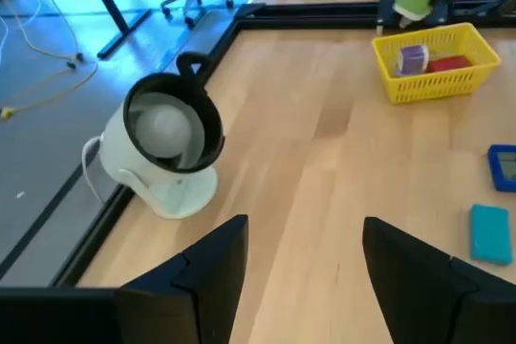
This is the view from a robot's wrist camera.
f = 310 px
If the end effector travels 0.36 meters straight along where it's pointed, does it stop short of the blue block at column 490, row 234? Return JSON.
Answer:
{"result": false}
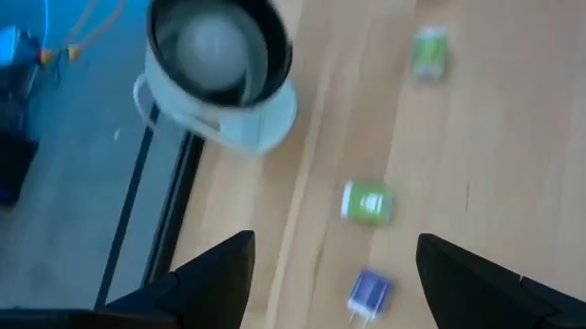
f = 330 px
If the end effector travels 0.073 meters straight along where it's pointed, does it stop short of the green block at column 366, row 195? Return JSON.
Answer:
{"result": true}
